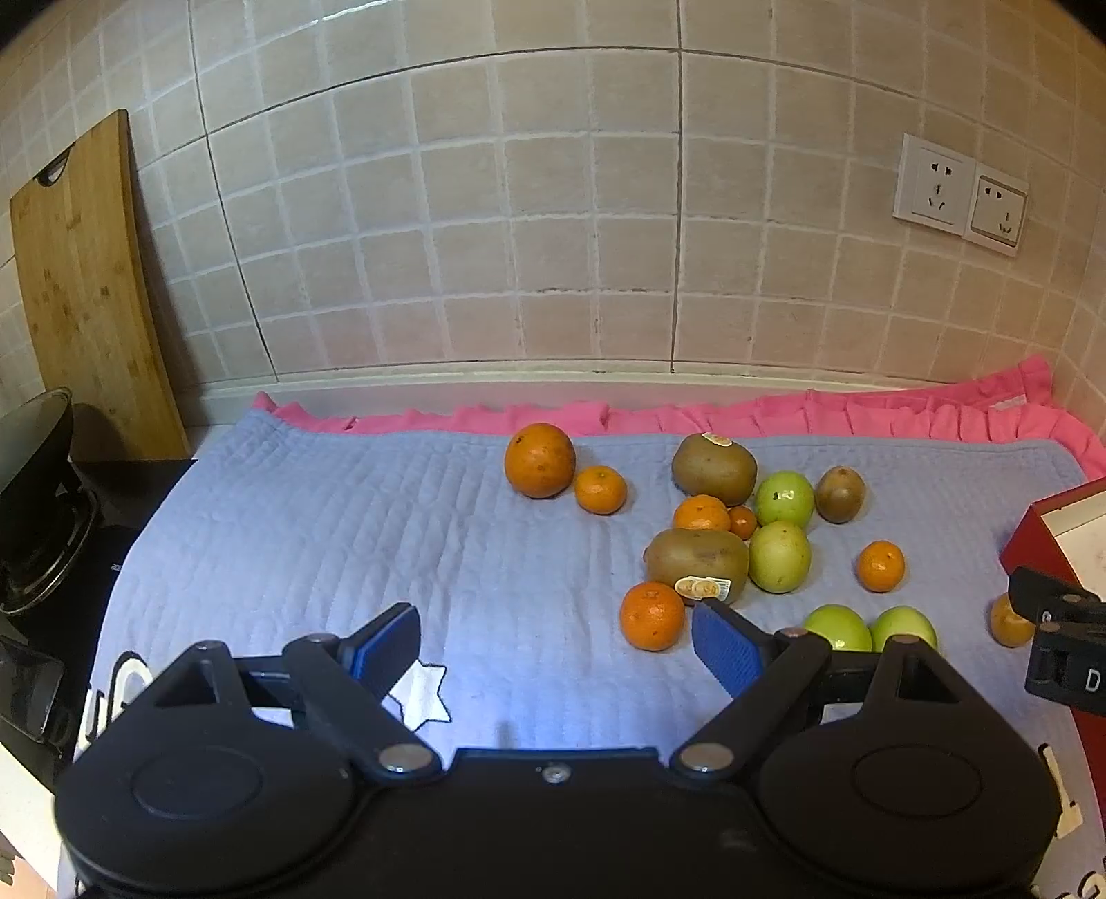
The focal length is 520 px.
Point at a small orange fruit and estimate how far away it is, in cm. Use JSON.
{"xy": [650, 616], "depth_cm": 29.2}
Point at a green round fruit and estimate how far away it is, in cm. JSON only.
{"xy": [785, 497], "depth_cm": 34.8}
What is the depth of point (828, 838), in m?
0.041
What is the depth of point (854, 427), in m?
0.445
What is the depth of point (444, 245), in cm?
42.8
